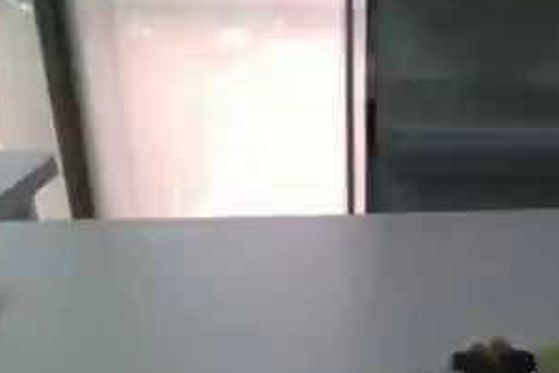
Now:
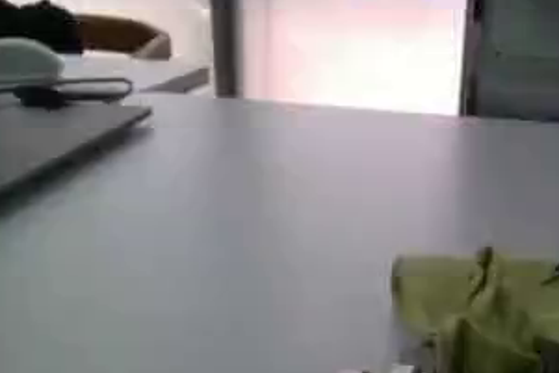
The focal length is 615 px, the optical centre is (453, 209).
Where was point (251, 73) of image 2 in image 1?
[99, 110]
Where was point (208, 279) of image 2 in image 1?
out of view
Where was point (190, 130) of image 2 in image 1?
[52, 303]
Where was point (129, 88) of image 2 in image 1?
out of view
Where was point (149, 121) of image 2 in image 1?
out of view
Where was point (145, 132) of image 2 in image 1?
out of view
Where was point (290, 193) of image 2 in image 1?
out of view
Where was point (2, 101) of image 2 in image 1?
out of view
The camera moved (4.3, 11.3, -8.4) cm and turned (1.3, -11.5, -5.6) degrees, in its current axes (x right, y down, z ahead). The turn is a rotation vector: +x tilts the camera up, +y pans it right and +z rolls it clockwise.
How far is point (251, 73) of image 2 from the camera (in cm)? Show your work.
Same point in image 1: (99, 110)
Lens distortion: small
Corrected for the turn = (99, 110) rotated by (-1.3, 11.5, 5.6) degrees = (258, 107)
Disparity in y = 107 - 73 = 34 px
Pixels from centre = 107 - 209 = -102 px
Depth = (focal length · move down - pixels from centre · move ahead) / disparity = (615 · 11.3 - (-102) · (-8.4)) / 34 = (6949.5 - 856.8) / 34 = 6092.7 / 34 = 179.2 cm
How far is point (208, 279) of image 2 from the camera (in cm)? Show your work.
Same point in image 1: out of view, so can't triangulate
Estimated depth ≈ 27.5 cm
